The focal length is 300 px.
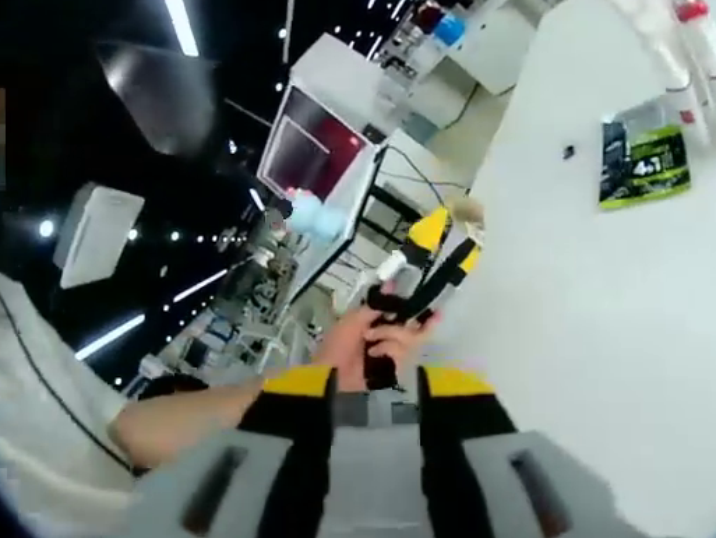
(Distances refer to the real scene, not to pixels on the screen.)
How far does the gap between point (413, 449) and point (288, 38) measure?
456.3 cm

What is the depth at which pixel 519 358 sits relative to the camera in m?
0.25

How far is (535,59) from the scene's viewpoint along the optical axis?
50.0 cm

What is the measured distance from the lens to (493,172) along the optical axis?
47.6 cm

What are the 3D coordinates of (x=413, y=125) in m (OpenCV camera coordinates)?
(0.805, -2.081, 3.832)

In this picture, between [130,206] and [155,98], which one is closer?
[155,98]

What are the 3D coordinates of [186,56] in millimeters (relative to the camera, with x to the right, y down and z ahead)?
(-299, -342, 330)

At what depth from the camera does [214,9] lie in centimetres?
168.4

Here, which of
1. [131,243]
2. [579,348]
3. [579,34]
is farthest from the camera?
[131,243]

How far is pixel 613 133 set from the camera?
0.22 meters

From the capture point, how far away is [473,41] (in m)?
1.88

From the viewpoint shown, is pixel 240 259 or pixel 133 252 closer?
pixel 133 252

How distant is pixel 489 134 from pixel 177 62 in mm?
2623

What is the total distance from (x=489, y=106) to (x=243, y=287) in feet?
18.33

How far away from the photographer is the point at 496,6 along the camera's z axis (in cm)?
152.3

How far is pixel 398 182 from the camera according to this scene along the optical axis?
6.270ft

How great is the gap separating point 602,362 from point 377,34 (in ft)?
18.43
